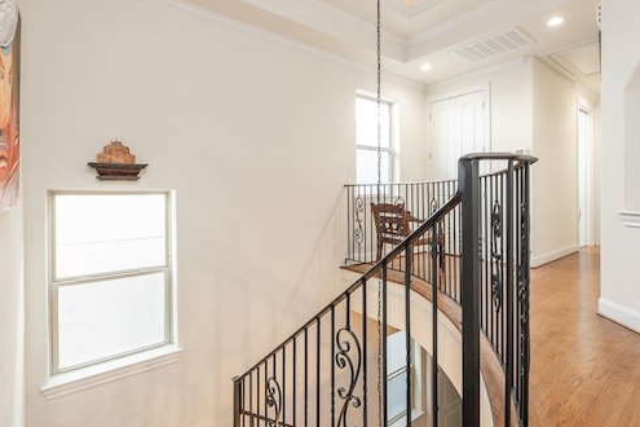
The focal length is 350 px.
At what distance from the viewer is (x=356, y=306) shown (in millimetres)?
4685

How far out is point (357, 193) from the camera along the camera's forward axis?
493 cm

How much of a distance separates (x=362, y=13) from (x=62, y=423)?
492 centimetres

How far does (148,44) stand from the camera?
3271 millimetres

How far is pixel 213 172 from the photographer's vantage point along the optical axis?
3675 millimetres

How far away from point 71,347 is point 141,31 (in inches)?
112

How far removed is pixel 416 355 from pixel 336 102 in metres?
4.16

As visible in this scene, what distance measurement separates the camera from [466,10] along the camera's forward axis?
3854 millimetres

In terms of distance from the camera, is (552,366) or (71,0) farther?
(71,0)

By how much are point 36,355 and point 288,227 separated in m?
2.44

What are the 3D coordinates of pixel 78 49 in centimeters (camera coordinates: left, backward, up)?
(197, -295, 135)

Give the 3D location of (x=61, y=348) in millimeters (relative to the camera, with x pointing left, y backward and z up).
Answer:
(2153, -3171, -1120)

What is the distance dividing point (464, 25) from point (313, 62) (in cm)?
190

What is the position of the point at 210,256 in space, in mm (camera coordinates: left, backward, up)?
(1100, -3677, -427)

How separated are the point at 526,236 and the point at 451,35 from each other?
12.1 feet

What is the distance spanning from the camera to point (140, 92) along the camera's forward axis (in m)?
3.24

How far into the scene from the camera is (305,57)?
433cm

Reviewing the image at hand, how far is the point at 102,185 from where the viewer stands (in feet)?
10.2

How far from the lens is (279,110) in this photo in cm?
413

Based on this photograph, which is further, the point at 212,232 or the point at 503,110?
the point at 503,110

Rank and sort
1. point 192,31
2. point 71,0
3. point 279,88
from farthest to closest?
point 279,88 > point 192,31 > point 71,0

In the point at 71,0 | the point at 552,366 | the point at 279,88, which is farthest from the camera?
the point at 279,88

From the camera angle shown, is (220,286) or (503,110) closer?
(220,286)
